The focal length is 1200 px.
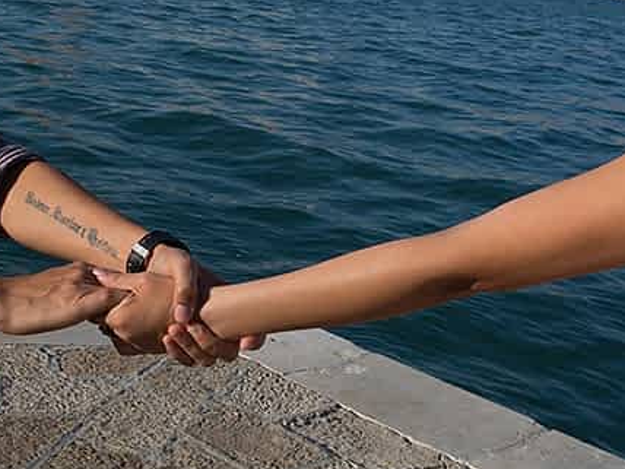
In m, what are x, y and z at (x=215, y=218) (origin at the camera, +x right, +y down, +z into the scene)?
(-0.74, -0.13, 9.10)

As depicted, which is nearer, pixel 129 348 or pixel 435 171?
pixel 129 348

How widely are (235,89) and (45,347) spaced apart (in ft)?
41.4

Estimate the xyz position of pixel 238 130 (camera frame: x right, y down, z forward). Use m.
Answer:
(-0.78, -1.10, 12.64)

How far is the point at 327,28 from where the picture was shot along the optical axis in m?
31.1

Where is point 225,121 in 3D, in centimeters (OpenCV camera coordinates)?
(-95, -123, 1304)

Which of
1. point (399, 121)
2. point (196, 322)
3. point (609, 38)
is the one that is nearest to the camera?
point (196, 322)

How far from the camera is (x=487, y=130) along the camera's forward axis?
1486cm

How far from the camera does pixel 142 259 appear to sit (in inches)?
83.9

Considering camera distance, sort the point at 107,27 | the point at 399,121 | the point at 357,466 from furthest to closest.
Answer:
the point at 107,27, the point at 399,121, the point at 357,466

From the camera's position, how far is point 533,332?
727cm

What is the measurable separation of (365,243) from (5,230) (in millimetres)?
6744

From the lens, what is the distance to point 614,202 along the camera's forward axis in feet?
4.33

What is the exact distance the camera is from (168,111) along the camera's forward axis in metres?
13.5

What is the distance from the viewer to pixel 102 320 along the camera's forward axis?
210 cm

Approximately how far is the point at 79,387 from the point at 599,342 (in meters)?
4.46

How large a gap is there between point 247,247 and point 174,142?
379 centimetres

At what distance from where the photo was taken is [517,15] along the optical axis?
176 feet

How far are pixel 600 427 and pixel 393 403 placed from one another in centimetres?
291

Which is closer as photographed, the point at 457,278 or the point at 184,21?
the point at 457,278

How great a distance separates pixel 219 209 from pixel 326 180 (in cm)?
174

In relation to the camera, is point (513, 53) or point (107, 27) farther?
point (513, 53)

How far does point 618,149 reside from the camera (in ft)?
49.1
